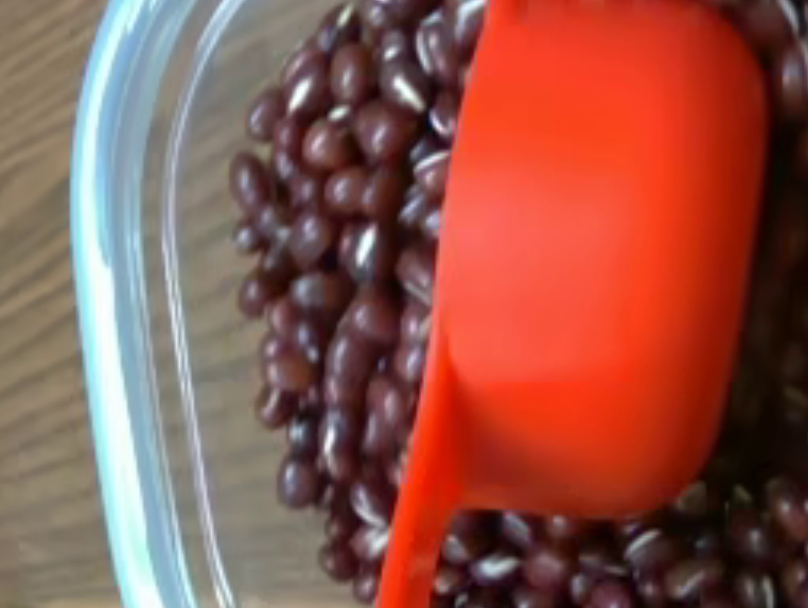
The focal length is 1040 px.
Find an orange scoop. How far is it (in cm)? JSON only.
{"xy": [606, 176], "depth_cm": 10.1}
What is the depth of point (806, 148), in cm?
10.9
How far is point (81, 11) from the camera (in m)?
0.258
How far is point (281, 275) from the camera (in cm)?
14.4
